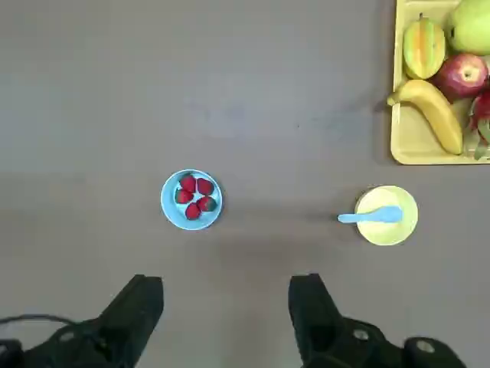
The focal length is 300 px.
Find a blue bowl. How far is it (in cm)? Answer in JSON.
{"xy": [174, 211], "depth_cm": 59.7}
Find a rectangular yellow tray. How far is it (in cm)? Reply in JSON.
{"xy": [416, 146], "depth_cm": 59.5}
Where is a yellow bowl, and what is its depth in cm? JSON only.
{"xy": [378, 233], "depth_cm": 58.6}
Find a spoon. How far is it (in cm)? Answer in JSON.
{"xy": [388, 214], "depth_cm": 58.7}
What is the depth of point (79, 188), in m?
0.626
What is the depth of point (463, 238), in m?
0.622
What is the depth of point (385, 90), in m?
0.587
